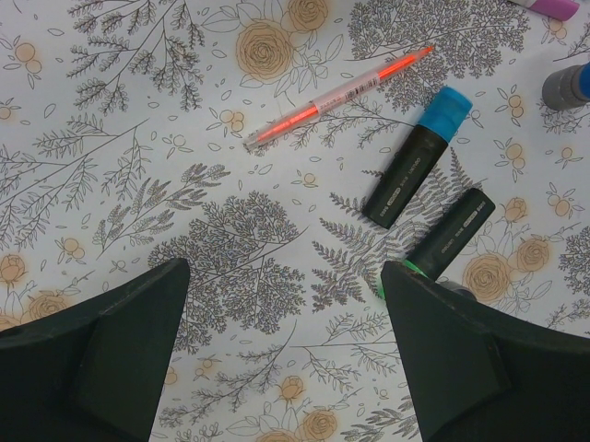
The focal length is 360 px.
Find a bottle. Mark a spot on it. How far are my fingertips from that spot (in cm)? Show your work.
Where the fingertips would meet: pixel (284, 268), depth ~ 14.9 cm
Bottle: pixel (566, 87), depth ~ 24.8 cm
Ahead = object depth - fingertip depth = 24.8 - 14.9 = 9.9 cm
Right of the fingertips ~ 19.5 cm
Down from the fingertips ~ -11.3 cm
Total distance = sqrt(ahead**2 + right**2 + down**2) = sqrt(9.9**2 + 19.5**2 + (-11.3)**2) = 24.6 cm
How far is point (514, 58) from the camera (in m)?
0.262
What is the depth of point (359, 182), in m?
0.264
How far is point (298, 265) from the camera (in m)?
0.268
